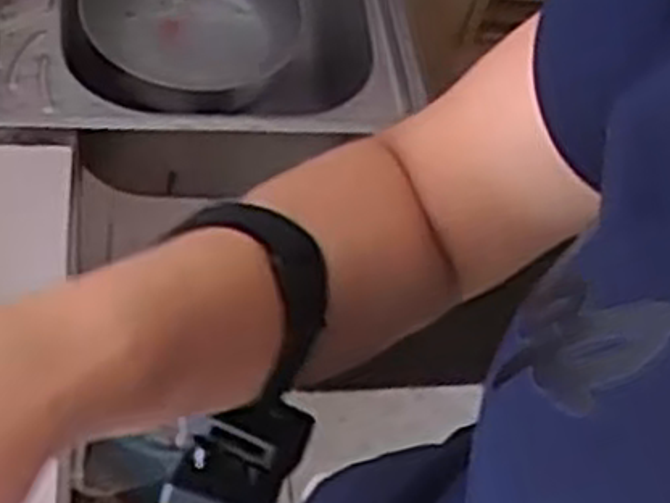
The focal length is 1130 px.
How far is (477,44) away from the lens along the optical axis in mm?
1529

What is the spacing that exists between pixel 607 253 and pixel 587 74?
10.0cm

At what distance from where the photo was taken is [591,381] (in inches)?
9.61

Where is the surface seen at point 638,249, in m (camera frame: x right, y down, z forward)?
(0.064, -0.001, 0.256)

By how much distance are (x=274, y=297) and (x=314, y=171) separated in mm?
102

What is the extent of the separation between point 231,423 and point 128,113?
63.4 cm

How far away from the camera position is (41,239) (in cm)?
89.9

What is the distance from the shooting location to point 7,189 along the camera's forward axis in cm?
89.5

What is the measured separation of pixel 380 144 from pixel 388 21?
0.591 m

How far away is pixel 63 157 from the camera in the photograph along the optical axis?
90.6 centimetres

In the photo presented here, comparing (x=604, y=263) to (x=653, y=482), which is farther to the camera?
(x=604, y=263)

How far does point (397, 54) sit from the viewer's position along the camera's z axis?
1014 mm

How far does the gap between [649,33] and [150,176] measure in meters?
0.776

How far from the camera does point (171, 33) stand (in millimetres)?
1173

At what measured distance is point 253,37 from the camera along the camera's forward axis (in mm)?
1215

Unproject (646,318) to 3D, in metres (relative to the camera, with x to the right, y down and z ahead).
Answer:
(0.062, 0.013, 0.242)

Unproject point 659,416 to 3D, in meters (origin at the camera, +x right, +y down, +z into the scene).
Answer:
(0.061, 0.031, 0.233)

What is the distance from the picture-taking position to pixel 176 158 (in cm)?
100.8

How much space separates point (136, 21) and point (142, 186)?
19.9 centimetres
